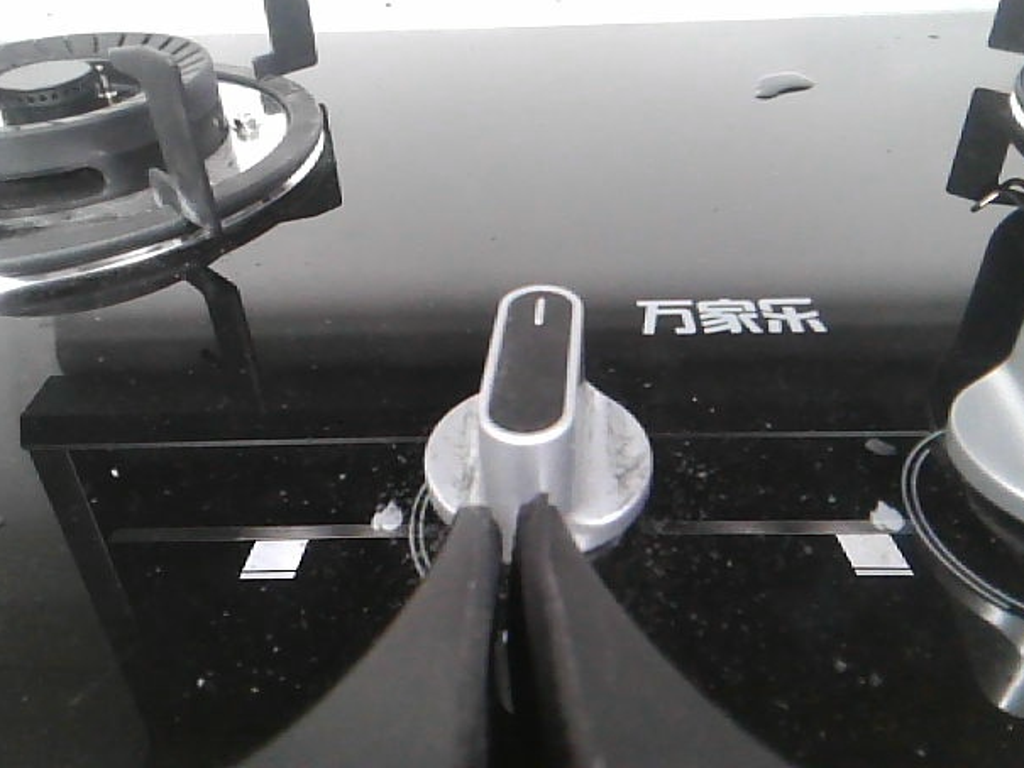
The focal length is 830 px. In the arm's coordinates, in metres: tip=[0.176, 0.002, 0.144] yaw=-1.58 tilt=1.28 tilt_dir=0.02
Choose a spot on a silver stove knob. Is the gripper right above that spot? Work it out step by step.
Silver stove knob: pixel (540, 410)
Where the gripper would land: (514, 689)
Error right in the picture ≈ 0.006 m
Error up in the picture ≈ 0.024 m
Picture right, in the arm's axes = (cos(yaw), sin(yaw)) = (cos(-1.58), sin(-1.58)) = (-0.009, -1.000)
Picture up, in the arm's axes = (-sin(yaw), cos(yaw)) = (1.000, -0.009)
Move = error right · picture right + error up · picture up = 0.006 · (-0.009, -1.000) + 0.024 · (1.000, -0.009) = (0.024, -0.006) m
New position = tip + move = (0.176, 0.002) + (0.024, -0.006) = (0.200, -0.004) m
Distance to move = √(0.024² + (-0.006)²) = 0.025 m
Lined up (within 0.02 m)? 0.025 ≥ 0.02, so no
